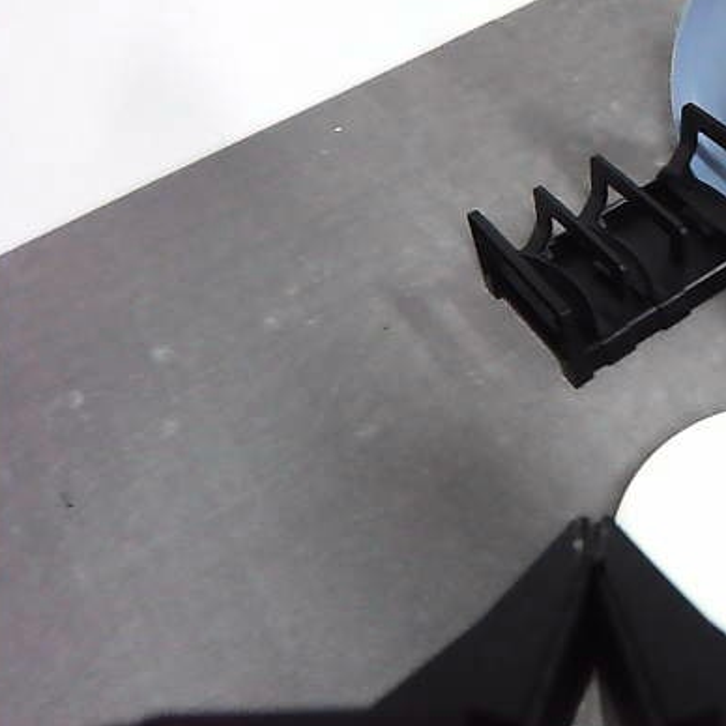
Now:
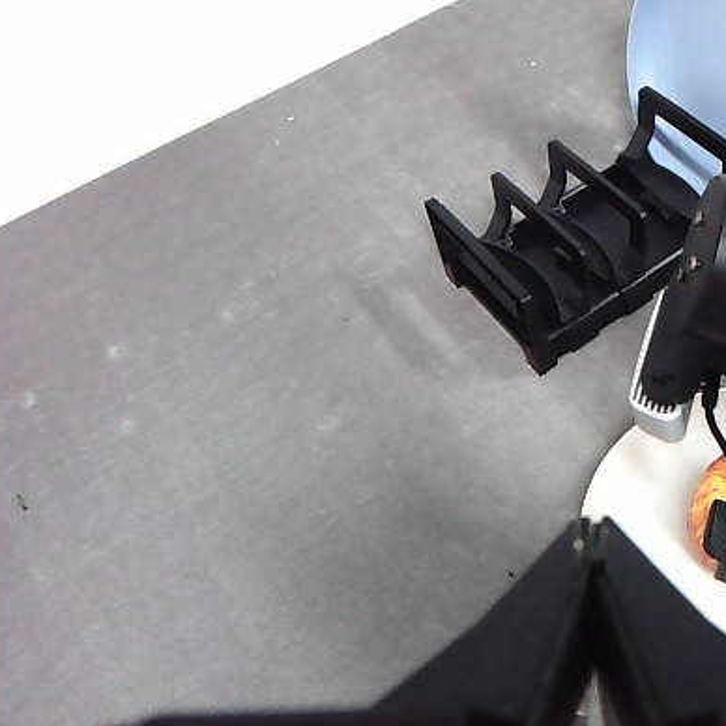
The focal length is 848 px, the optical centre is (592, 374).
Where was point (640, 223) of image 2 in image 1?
[680, 238]
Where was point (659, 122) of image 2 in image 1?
[701, 138]
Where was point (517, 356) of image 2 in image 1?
[553, 368]
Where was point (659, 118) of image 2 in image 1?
[701, 135]
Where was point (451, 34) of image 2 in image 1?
[496, 49]
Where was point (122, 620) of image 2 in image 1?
[160, 618]
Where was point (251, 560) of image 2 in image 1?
[287, 563]
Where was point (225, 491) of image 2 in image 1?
[264, 494]
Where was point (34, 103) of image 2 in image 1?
[91, 111]
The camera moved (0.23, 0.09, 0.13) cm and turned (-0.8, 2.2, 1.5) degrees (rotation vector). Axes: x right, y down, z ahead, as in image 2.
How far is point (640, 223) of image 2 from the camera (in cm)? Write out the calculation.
Match in image 1: (680, 238)
Lens distortion: small
With the camera's turn undone = (680, 238) rotated by (0.8, -2.2, -1.5) degrees = (644, 224)
Disparity in x = 644 − 640 = 4 px, too small to triangulate
Depth by eye ≈ 56.4 cm
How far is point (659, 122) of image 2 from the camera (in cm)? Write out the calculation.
Match in image 1: (701, 138)
Lens distortion: small
With the camera's turn undone = (701, 138) rotated by (0.8, -2.2, -1.5) degrees = (662, 124)
Disparity in x = 662 − 659 = 3 px, too small to triangulate
Depth by eye ≈ 64.9 cm
